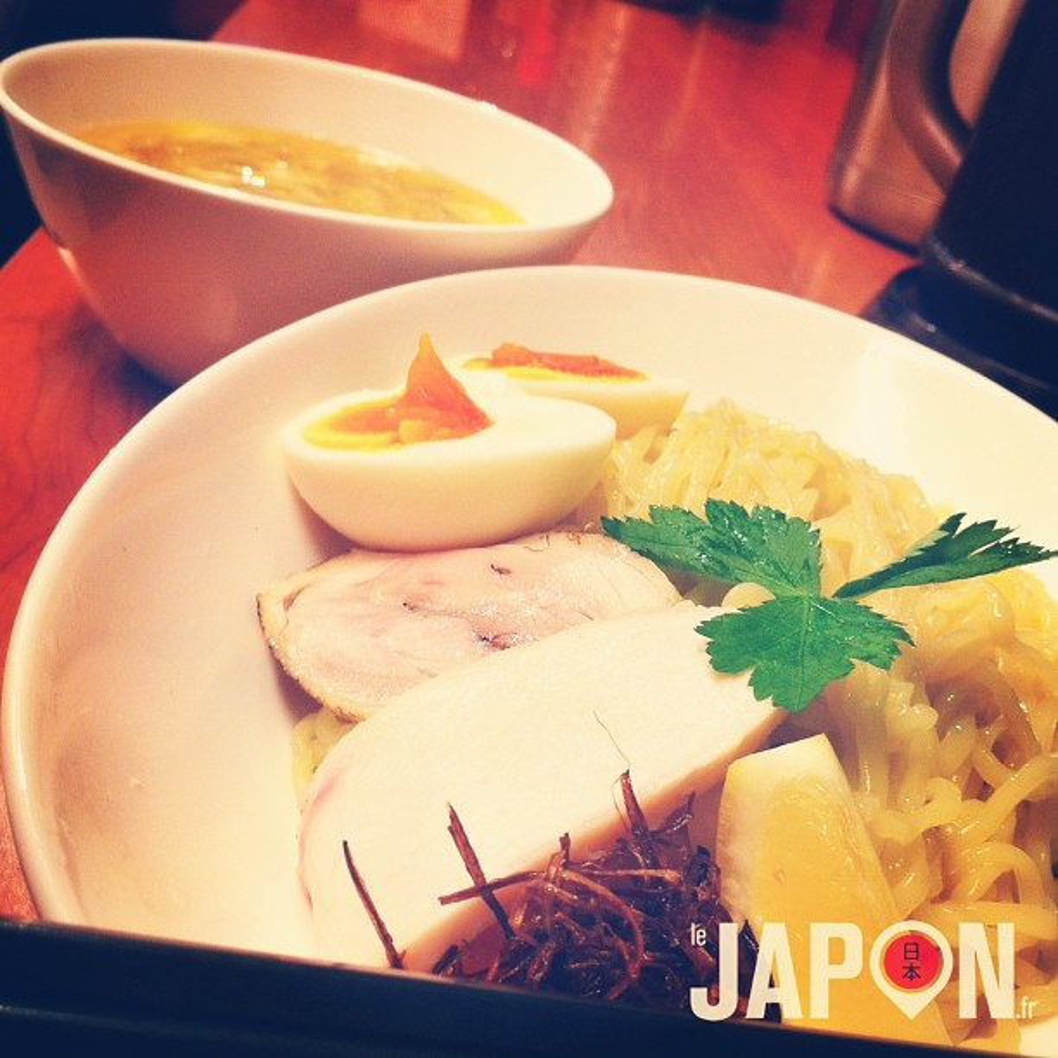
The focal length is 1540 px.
Q: Depth of the yellow soup broth from the viewer (mm)?
A: 350 millimeters.
Q: distance camera the dark shredded burdock
Report lengths in mm.
A: 215 millimeters.
Q: Let me know the depth of the white meat slice at (512, 771). Report lengths in mm.
A: 227 millimeters.
Q: quick check: the halved boiled egg at (445, 462) or the spot at (324, 116) closer to cam?
A: The halved boiled egg at (445, 462).
Q: Let me know the depth of the green parsley leaf at (801, 645). Report lengths in mm.
A: 239 millimeters.
